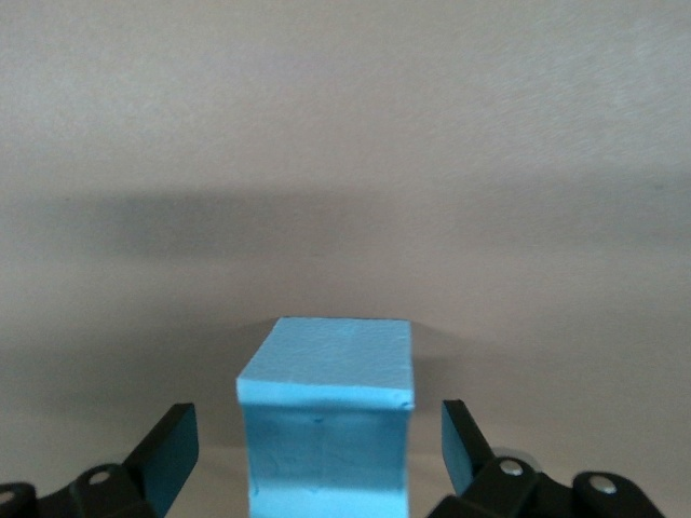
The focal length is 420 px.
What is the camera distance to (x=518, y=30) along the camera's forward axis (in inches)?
6.11

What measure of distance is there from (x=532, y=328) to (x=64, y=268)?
0.216 m

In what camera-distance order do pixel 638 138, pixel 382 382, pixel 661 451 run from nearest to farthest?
pixel 382 382 → pixel 638 138 → pixel 661 451

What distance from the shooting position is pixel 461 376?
0.190 m

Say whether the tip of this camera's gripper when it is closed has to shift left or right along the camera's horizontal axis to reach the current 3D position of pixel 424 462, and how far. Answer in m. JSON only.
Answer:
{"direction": "right", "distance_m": 0.048}

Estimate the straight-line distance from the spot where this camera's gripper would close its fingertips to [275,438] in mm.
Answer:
35

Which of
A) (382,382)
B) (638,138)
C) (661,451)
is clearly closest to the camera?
(382,382)

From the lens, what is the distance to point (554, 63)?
0.513 ft

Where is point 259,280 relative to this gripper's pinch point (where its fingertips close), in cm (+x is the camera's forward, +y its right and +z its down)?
(2.4, -2.9, -5.1)

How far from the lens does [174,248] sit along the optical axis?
18.8 cm

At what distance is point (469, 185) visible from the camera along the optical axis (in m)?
0.170

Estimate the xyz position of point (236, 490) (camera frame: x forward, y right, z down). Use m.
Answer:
(0.214, -0.058, 0.119)

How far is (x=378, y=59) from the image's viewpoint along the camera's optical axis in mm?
162

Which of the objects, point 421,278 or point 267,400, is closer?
point 267,400

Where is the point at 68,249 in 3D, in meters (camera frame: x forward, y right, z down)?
(0.193, -0.130, -0.005)

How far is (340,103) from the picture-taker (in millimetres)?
167

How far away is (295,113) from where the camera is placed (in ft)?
0.557

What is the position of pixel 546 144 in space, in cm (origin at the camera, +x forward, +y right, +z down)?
(16.3, 7.8, -4.6)

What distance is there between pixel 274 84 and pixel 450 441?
0.488ft

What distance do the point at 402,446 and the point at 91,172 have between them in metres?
0.171

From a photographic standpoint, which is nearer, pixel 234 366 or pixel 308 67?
pixel 308 67

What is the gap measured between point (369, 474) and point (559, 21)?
17.3cm

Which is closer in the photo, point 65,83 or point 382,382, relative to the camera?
point 382,382

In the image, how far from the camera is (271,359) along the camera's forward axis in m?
0.143

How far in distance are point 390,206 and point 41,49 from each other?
15.8 cm

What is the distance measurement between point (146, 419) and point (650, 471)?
0.244 meters

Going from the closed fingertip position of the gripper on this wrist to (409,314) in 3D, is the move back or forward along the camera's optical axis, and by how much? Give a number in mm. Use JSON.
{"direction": "forward", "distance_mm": 22}
